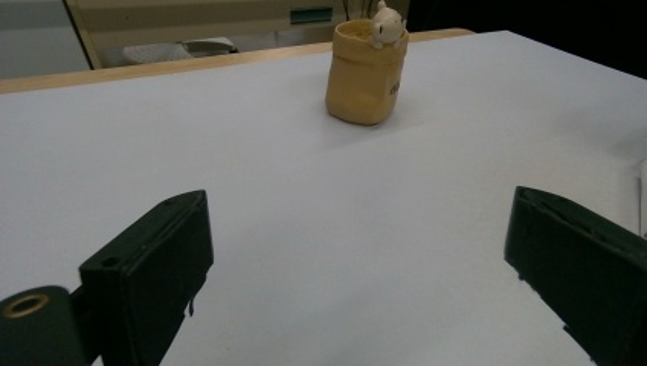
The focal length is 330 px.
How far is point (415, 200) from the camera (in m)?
0.25
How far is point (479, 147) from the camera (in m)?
0.31
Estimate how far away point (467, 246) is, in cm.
21.5
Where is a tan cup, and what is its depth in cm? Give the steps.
Position in the image: (365, 73)
Edge pixels: (354, 122), (370, 40)
Span in the image = √((370 - 354)² + (122 - 40)²) = 84 px
True span ≈ 7.4 cm
Distance from the camera = focal length × true span / span in the image = 330 × 7.4 / 84 = 29.1 cm
